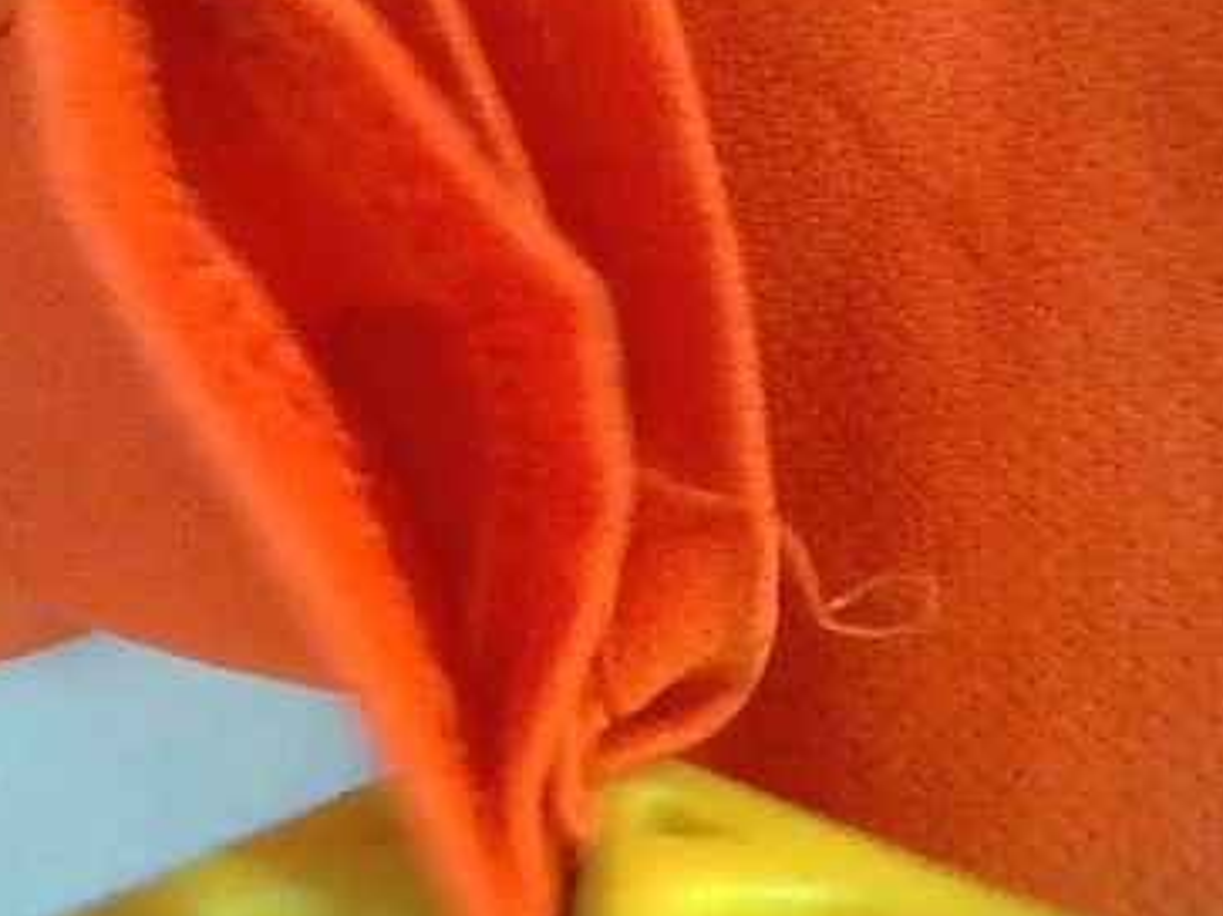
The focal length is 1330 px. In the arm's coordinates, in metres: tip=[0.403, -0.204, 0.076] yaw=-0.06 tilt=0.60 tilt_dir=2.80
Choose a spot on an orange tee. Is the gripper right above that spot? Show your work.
Orange tee: at (1062, 200)
Spot straight below the gripper: (786, 586)
Gap right in the picture ~ 0.021 m
Gap up in the picture ~ 0.038 m
Picture right, in the arm's axes = (cos(yaw), sin(yaw)) = (cos(-0.06), sin(-0.06)) = (0.998, -0.060)
Picture up, in the arm's axes = (-sin(yaw), cos(yaw)) = (0.060, 0.998)
Move = gap right * picture right + gap up * picture up = 0.021 * (0.998, -0.060) + 0.038 * (0.060, 0.998) = (0.023, 0.037) m
New position = tip + move = (0.403, -0.204) + (0.023, 0.037) = (0.426, -0.167) m
Length of the move = sqrt(0.023**2 + 0.037**2) = 0.044 m
Lined up (within 0.02 m)? 0.044 >= 0.02, so no
